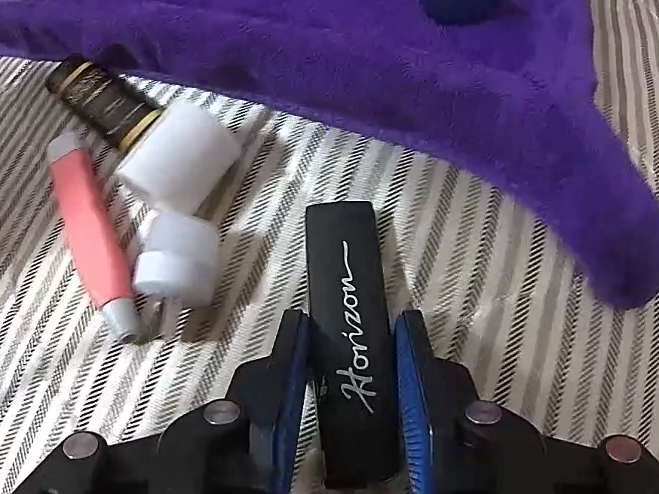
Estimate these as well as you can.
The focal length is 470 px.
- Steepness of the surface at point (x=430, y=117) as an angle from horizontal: 89°
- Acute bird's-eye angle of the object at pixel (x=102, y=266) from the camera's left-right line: 59°
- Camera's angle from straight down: 25°
